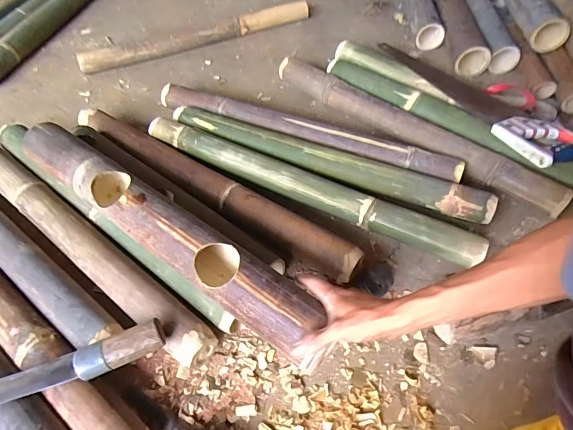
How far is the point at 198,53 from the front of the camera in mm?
1008

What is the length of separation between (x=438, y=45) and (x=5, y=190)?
98.6cm

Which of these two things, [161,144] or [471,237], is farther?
[161,144]

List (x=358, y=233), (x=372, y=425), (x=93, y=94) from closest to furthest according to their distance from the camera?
(x=372, y=425) → (x=358, y=233) → (x=93, y=94)

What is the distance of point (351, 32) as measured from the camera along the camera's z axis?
1051 millimetres

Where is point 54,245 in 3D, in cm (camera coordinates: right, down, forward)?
(-38.1, 5.1, 64.6)

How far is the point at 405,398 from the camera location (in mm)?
534

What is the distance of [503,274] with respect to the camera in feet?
1.18

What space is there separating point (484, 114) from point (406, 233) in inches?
12.37

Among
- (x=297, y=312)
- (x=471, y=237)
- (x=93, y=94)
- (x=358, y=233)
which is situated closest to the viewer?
(x=297, y=312)

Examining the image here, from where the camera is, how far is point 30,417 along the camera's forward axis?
0.47 meters

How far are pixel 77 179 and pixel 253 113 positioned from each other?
0.36 meters

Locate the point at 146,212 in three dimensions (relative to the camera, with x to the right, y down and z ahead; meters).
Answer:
(-0.194, -0.003, 0.547)

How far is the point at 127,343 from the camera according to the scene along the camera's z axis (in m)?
0.49

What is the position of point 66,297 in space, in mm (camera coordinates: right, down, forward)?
(-312, 117, 558)

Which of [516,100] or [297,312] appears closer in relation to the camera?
[297,312]

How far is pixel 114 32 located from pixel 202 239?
2.909 feet

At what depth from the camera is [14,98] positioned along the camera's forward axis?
0.91 metres

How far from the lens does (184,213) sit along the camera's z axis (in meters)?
0.56

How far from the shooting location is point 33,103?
90.5 cm

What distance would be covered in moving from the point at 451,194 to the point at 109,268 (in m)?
0.56

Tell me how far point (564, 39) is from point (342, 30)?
1.681ft
